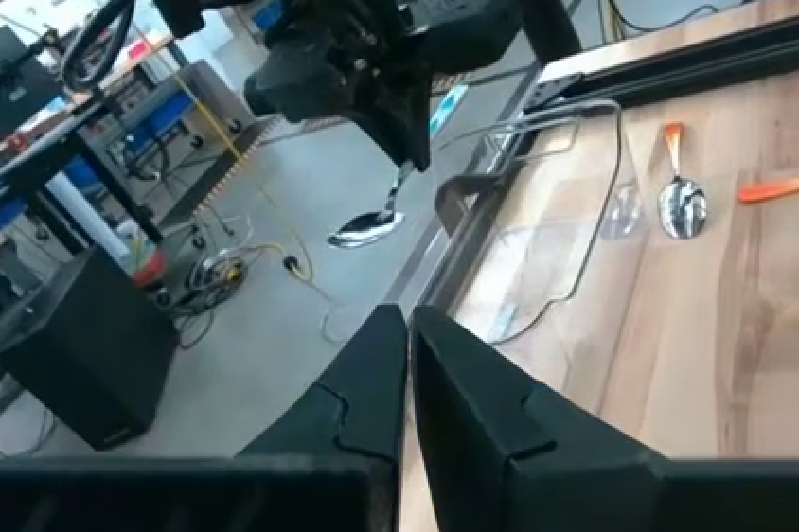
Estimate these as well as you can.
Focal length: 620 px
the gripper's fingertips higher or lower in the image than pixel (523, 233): lower
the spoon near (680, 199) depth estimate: 18.9 in
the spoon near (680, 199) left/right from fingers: right by 9.7 in
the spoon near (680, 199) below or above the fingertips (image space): above
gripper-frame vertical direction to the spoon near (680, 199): down
